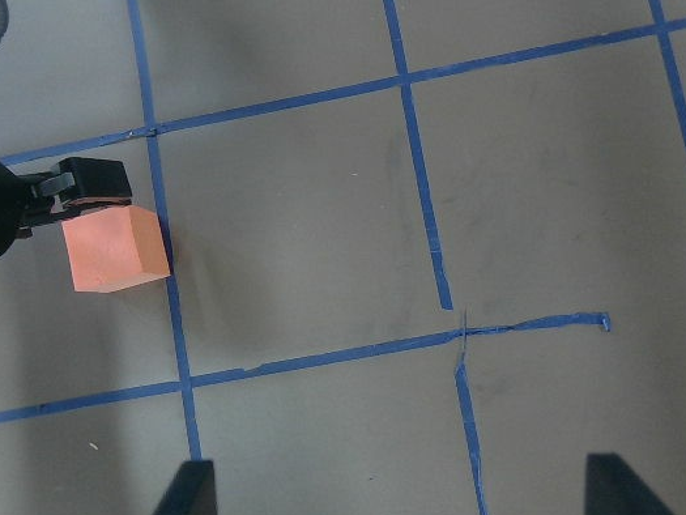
Estimate depth: the spot at pixel (175, 17). Answer in cm. -> 57
i need the depth for the spot at pixel (600, 336)
Answer in cm. -> 51
Can you tell how far the spot at pixel (523, 513) is from the camera, in cm? -> 51
The spot at pixel (512, 246) — depth, in cm? -> 53
